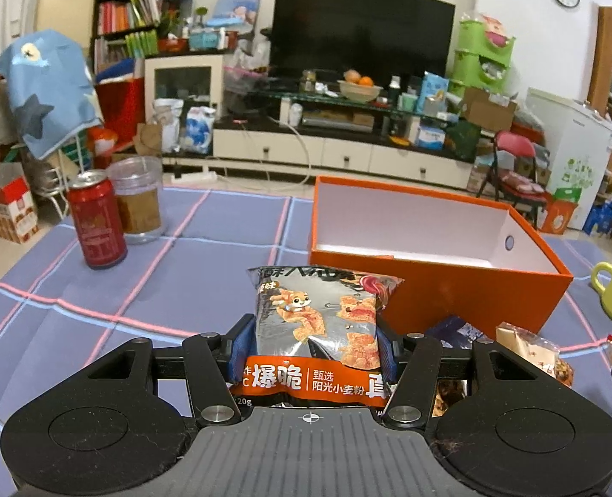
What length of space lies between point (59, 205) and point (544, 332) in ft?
5.15

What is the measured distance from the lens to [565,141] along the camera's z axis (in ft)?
4.39

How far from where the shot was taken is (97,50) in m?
1.49

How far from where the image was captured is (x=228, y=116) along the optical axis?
61.91 inches

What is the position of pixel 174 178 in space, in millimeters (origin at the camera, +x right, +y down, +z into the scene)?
(-682, -362, 1517)

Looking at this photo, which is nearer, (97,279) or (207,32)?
(97,279)

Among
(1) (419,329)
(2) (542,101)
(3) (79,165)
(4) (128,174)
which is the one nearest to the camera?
(1) (419,329)

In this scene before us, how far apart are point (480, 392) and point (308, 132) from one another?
1.56m

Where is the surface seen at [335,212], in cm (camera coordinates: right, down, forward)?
(3.8, -4.6, 40.9)

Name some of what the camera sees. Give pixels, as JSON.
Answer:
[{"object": "clear plastic jar", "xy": [138, 202]}]

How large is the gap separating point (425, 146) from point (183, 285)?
1490 millimetres

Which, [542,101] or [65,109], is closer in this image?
[65,109]

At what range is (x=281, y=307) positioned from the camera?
0.13 metres

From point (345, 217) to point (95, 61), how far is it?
2244 millimetres

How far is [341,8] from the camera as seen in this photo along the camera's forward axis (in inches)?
53.91

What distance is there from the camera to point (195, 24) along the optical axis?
4.923 ft

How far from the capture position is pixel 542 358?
22.3 cm

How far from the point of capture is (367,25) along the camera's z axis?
1408 mm
